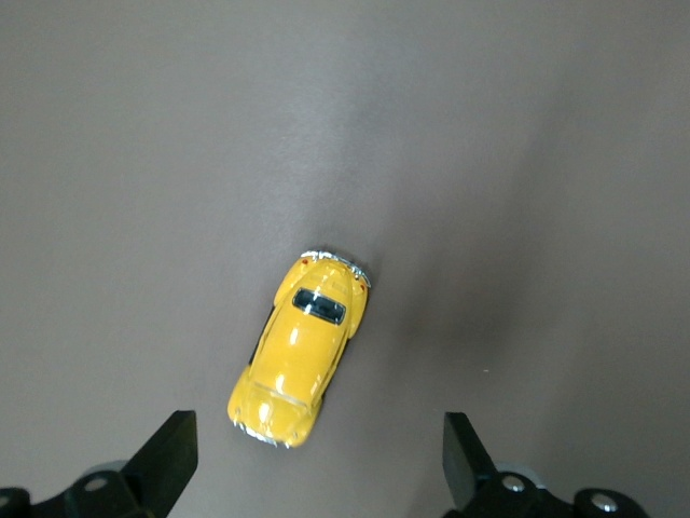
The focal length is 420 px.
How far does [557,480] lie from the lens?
24.5cm

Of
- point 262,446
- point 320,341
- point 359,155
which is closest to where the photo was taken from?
point 320,341

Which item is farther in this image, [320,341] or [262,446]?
[262,446]

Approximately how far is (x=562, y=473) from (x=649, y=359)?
0.083 meters

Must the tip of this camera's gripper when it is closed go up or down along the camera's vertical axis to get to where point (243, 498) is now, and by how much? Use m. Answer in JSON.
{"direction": "down", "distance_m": 0.079}

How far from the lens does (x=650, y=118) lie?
0.220 meters

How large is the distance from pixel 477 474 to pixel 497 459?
153mm

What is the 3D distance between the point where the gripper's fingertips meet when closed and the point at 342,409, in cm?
8.1

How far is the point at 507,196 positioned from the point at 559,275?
0.053 m

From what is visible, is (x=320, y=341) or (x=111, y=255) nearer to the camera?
(x=320, y=341)

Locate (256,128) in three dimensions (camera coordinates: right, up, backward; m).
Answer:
(-0.049, 0.072, -0.223)

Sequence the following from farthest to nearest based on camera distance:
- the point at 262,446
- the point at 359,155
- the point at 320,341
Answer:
the point at 262,446 > the point at 359,155 > the point at 320,341

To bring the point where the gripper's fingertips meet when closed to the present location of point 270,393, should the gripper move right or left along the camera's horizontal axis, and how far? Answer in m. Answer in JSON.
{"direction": "left", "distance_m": 0.029}

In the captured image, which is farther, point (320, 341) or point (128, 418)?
point (128, 418)

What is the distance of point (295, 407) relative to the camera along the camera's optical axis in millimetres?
210

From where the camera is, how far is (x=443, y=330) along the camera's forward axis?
0.235 m

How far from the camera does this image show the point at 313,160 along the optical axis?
22.5 cm

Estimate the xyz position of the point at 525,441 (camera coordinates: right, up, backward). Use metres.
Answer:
(0.104, -0.104, -0.243)

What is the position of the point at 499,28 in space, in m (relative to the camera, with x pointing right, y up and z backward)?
(0.079, 0.122, -0.216)

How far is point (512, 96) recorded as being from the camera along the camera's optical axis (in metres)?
0.220

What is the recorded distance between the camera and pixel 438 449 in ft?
0.801

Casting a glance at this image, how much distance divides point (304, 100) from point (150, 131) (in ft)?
0.279

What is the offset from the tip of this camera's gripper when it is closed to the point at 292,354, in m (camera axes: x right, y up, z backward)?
(-0.017, 0.018, -0.038)

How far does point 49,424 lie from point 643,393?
1.141 feet

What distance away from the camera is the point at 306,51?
218mm

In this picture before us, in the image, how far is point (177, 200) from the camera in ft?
0.749

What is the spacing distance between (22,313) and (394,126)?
235 mm
